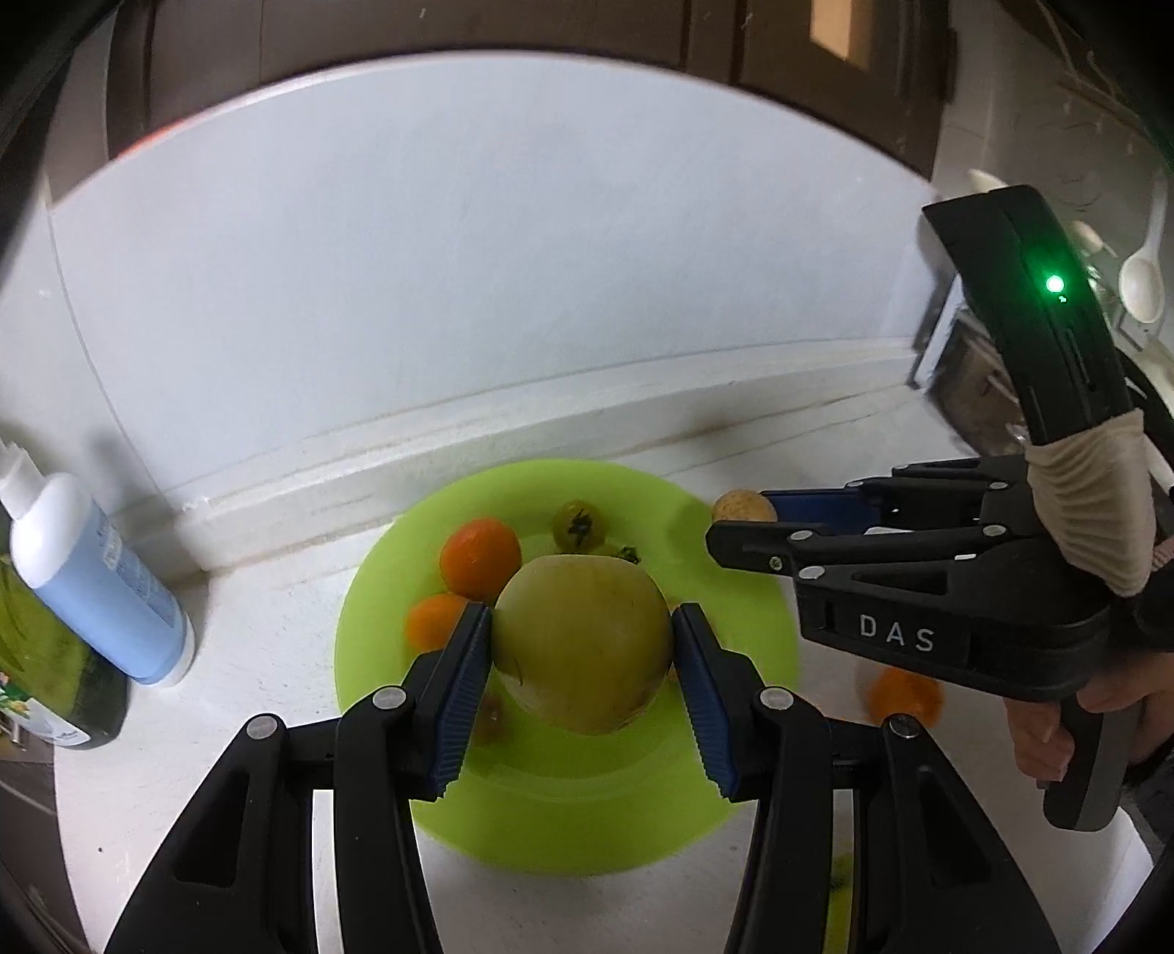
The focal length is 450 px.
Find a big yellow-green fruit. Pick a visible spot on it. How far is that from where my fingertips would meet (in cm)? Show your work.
Where the fingertips would meet: pixel (580, 615), depth ≈ 13.1 cm
Big yellow-green fruit: pixel (580, 627), depth ≈ 10.1 cm
Ahead = object depth − fingertip depth = 10.1 − 13.1 = -3.0 cm
Right of the fingertips ≈ 0.0 cm
Down from the fingertips ≈ -0.5 cm
Distance = √(ahead² + right² + down²) = √((-3.0)² + 0.0² + (-0.5)²) = 3.0 cm
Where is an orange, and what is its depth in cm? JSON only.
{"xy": [430, 621], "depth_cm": 18.3}
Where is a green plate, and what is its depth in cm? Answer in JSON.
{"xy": [548, 800], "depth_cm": 15.2}
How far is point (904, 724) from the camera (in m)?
0.060
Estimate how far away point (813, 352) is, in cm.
34.5
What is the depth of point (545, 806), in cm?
14.9
